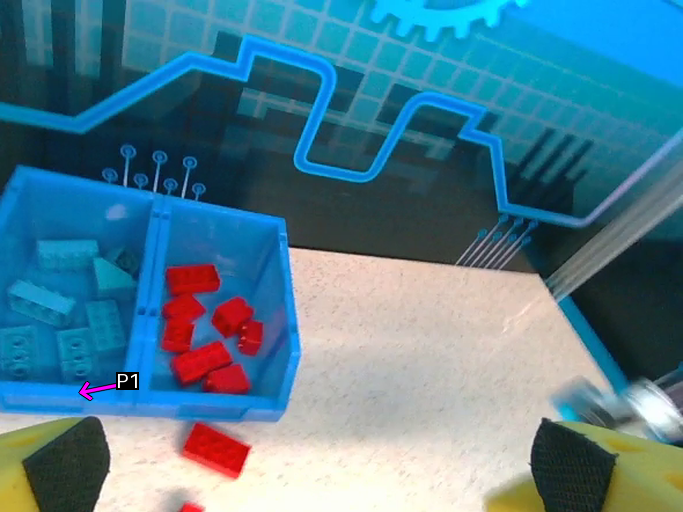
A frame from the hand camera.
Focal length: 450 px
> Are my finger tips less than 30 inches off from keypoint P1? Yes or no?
yes
